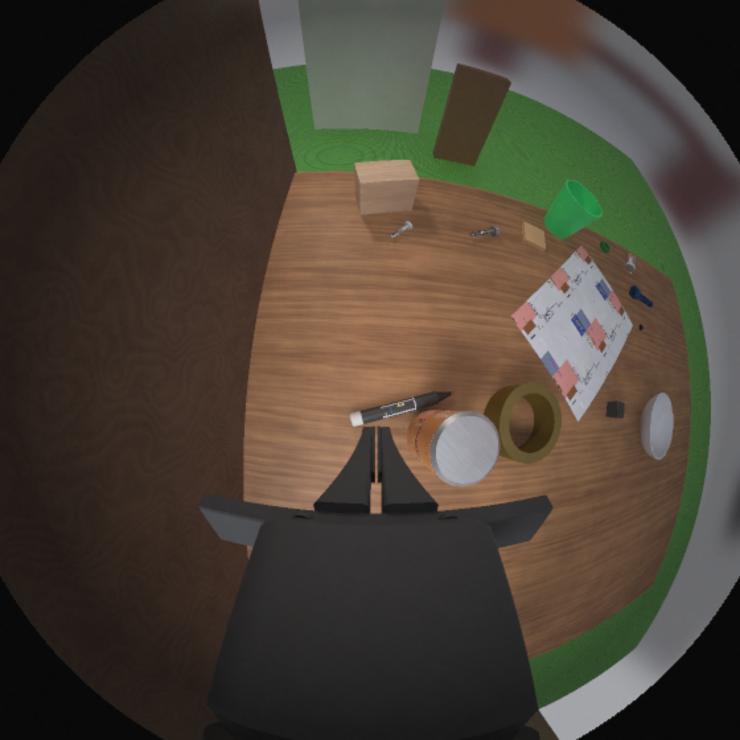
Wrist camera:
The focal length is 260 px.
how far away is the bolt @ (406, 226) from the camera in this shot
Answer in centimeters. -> Roughly 35.4 cm.
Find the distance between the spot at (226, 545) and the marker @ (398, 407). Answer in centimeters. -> Roughly 27.5 cm.
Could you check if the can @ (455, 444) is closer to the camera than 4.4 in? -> No.
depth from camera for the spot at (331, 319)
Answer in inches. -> Roughly 13.4 in.
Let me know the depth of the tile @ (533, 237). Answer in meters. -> Roughly 0.364 m.
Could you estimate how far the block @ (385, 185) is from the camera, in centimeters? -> Roughly 30.7 cm.
